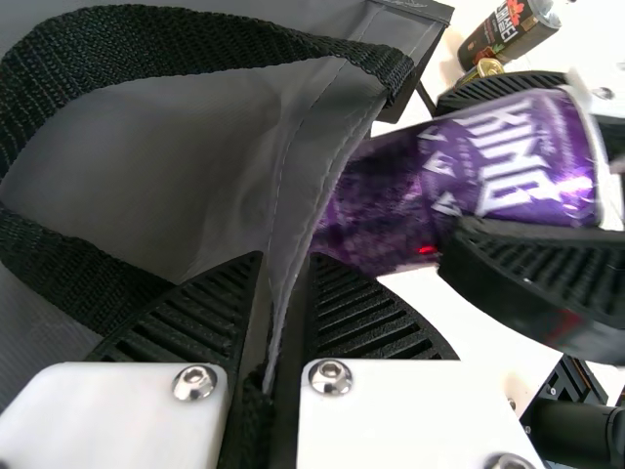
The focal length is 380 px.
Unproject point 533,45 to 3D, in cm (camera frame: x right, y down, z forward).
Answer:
(26.3, -21.7, 44.8)

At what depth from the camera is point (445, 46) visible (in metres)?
0.515

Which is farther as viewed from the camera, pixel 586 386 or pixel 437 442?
pixel 586 386

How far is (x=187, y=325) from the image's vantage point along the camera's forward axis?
91 millimetres

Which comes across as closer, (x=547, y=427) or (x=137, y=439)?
(x=137, y=439)

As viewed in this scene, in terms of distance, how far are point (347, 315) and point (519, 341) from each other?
1.438ft

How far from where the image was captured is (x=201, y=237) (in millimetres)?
237

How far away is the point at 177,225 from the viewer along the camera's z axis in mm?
225

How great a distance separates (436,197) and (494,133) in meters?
0.030

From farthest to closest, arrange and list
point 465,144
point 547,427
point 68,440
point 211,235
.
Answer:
1. point 547,427
2. point 211,235
3. point 465,144
4. point 68,440

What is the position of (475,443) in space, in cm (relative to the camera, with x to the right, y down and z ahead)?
(2.7, 3.5, 6.2)

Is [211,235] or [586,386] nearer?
[211,235]

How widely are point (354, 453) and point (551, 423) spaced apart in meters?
0.470

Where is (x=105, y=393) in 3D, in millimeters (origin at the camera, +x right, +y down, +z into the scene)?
(-38, 30, 69)

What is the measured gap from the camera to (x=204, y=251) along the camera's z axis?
235 mm

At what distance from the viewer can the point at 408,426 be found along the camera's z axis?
0.065m

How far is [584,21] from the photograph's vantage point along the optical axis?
0.554 metres

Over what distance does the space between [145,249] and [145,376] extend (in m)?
0.158

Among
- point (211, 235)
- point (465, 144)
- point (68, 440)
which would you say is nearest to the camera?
point (68, 440)

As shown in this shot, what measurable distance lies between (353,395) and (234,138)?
0.659 ft

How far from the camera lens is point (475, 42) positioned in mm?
494

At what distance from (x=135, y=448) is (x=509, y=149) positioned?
0.435ft

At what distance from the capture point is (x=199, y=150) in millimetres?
235
